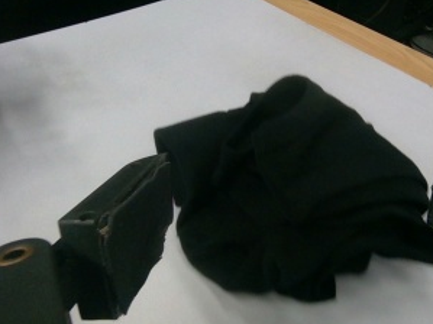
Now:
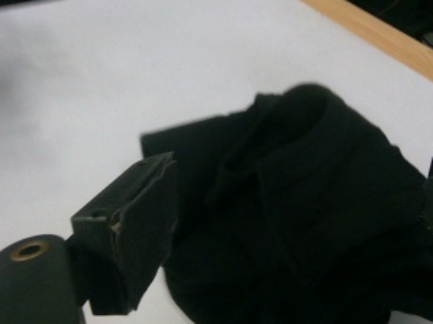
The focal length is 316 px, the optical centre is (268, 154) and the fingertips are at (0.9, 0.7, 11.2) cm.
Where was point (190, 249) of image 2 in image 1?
[201, 220]
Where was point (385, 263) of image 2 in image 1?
[364, 214]
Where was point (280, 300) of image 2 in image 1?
[278, 248]
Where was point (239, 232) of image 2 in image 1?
[242, 202]
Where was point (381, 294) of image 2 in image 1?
[361, 238]
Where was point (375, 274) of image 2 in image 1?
[356, 223]
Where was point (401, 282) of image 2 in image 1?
[378, 230]
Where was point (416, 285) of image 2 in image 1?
[391, 232]
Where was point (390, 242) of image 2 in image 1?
[366, 196]
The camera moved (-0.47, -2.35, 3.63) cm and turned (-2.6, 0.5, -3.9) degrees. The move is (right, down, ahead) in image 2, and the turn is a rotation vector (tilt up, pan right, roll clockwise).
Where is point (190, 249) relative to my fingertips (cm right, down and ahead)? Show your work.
Same point in image 1: (201, 220)
Lens distortion: small
Without the rotation = (201, 220) rotated by (2.6, -0.5, 3.9) degrees = (195, 201)
Disparity in y = 201 - 249 = -48 px
Pixels from centre = 201 - 154 = 47 px
Depth = (focal length * move down - pixels from centre * move ahead) / disparity = (316 * (-2.35) - 47 * 3.63) / (-48) = (-742.6 - 170.61) / (-48) = -913.21 / (-48) = 19.0 cm
Right of the camera = (x - centre x) * depth / focal length = (190 - 268) * 19.0 / 316 = -4.7 cm
Down from the camera = (y - centre y) * depth / focal length = (249 - 154) * 19.0 / 316 = 5.7 cm
From the fingertips = (right, down, depth) - fingertips = (-4.7, 5.7, 19.0) - (0.9, 0.7, 11.2) = (-5.6, 5.0, 7.8) cm
Would the fingertips close on that exact spot? no
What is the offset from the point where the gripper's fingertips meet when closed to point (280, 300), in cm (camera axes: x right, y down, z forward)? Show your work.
Same point in image 1: (278, 248)
Lens distortion: small
Without the rotation = (278, 248) rotated by (2.6, -0.5, 3.9) degrees = (269, 233)
Disparity in y = 233 - 300 = -67 px
Pixels from centre = 233 - 154 = 79 px
Depth = (focal length * move down - pixels from centre * move ahead) / disparity = (316 * (-2.35) - 79 * 3.63) / (-67) = (-742.6 - 286.77) / (-67) = -1029.37 / (-67) = 15.4 cm
Right of the camera = (x - centre x) * depth / focal length = (280 - 268) * 15.4 / 316 = 0.6 cm
Down from the camera = (y - centre y) * depth / focal length = (300 - 154) * 15.4 / 316 = 7.1 cm
From the fingertips = (right, down, depth) - fingertips = (0.6, 7.1, 15.4) - (0.9, 0.7, 11.2) = (-0.3, 6.4, 4.2) cm
Would the fingertips close on that exact spot? no
